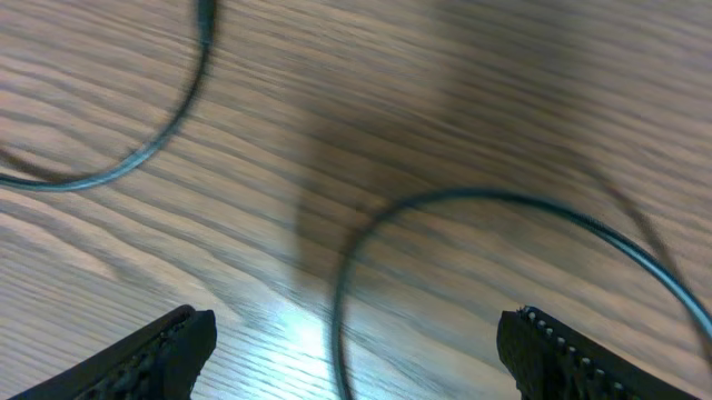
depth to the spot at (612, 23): 5.7 in
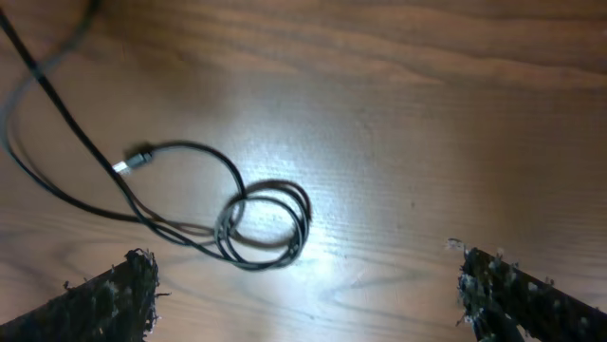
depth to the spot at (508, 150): 9.7 in
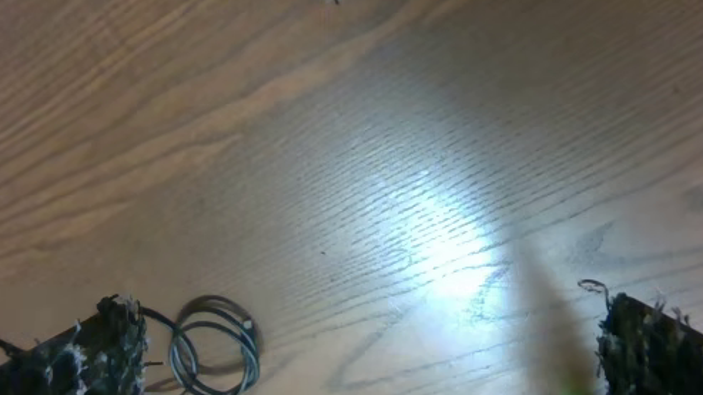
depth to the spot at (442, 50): 10.8 in
